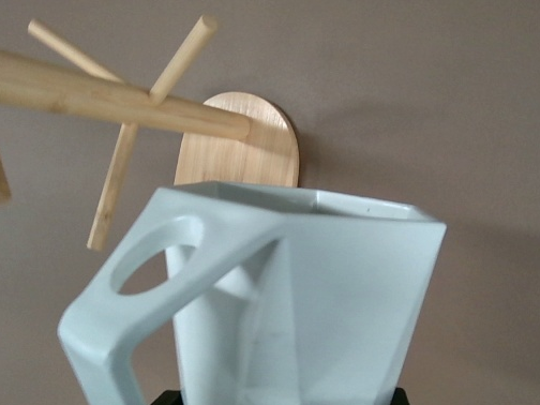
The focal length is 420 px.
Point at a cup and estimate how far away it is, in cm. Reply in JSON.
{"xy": [304, 354], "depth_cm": 10.7}
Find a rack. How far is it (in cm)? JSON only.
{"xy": [110, 101], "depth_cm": 24.0}
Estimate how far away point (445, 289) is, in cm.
36.4
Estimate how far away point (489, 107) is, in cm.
32.5
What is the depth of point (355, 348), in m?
0.11
